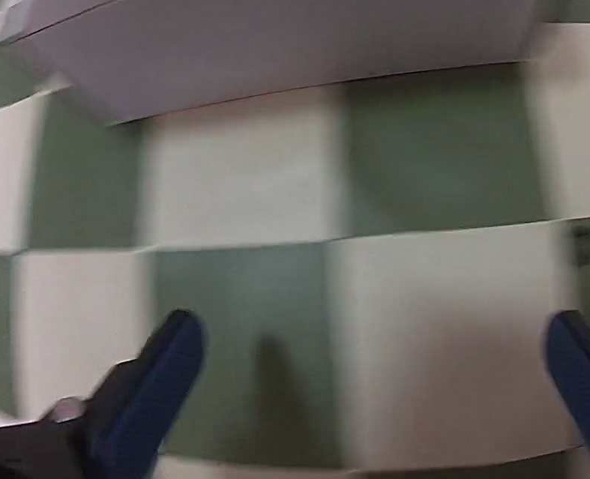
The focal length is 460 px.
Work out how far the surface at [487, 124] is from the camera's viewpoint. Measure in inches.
5.7in
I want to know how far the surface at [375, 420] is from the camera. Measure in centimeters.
13.9cm
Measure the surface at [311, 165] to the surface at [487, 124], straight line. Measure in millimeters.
63mm
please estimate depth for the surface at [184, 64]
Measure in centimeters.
14.0cm
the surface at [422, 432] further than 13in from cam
No
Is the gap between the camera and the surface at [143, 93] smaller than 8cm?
No
